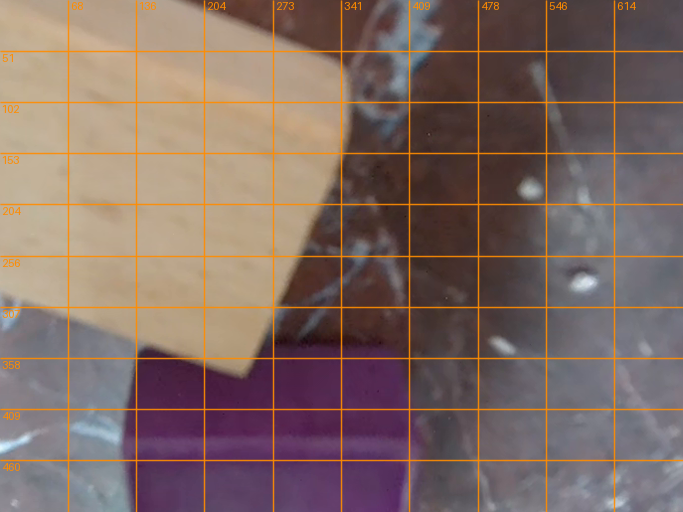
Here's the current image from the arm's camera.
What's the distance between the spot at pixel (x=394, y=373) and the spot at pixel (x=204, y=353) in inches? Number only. 1
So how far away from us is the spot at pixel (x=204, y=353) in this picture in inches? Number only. 2
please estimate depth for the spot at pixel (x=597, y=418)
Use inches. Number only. 3
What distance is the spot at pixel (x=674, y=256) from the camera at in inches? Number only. 3
